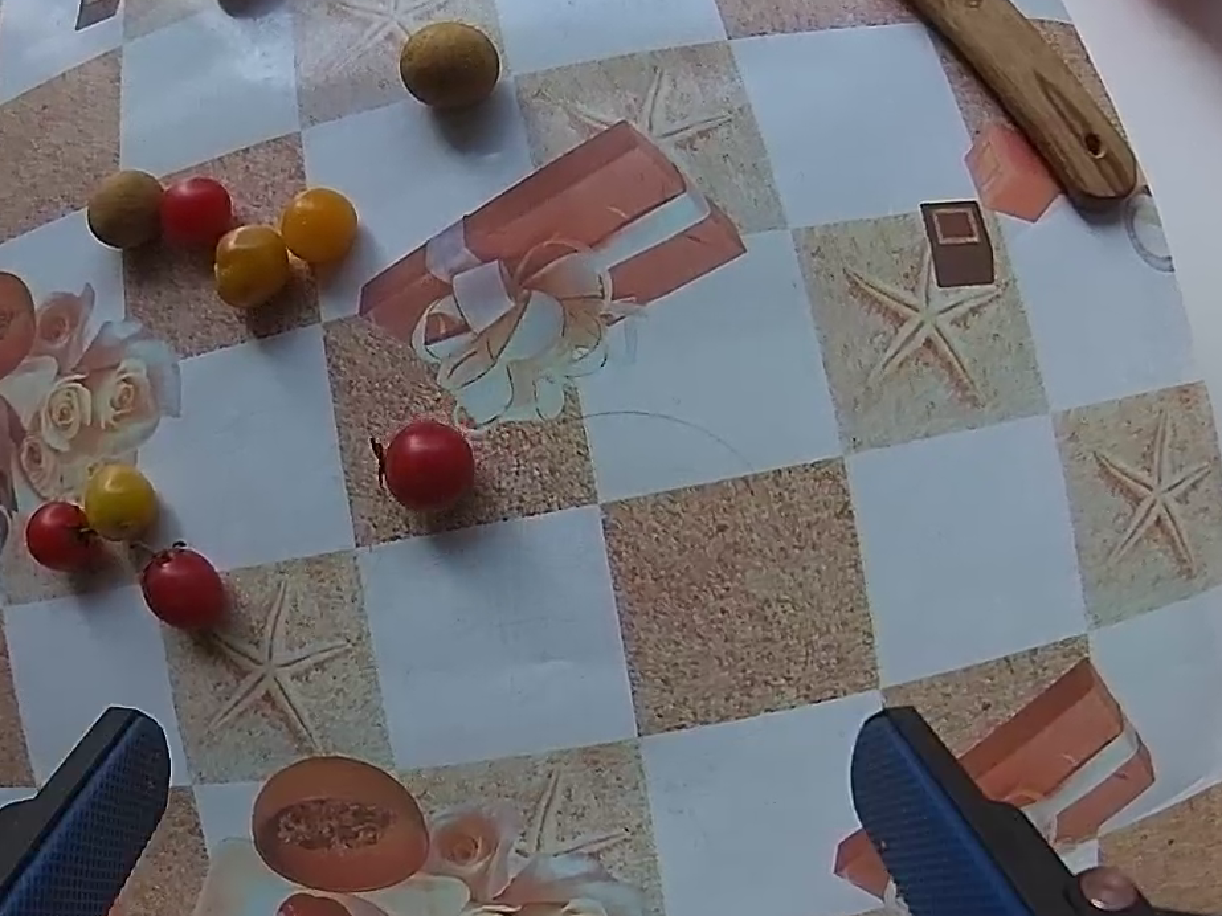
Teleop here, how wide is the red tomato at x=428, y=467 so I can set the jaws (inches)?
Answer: Somewhere near 0.9 in.
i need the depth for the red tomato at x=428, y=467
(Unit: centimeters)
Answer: Depth: 20.3 cm.
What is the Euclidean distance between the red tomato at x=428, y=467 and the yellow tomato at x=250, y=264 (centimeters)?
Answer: Around 7.5 cm, point to point.
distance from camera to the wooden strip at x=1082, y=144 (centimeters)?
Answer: Looks like 18.4 cm.
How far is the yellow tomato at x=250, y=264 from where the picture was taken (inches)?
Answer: Depth: 8.2 in.
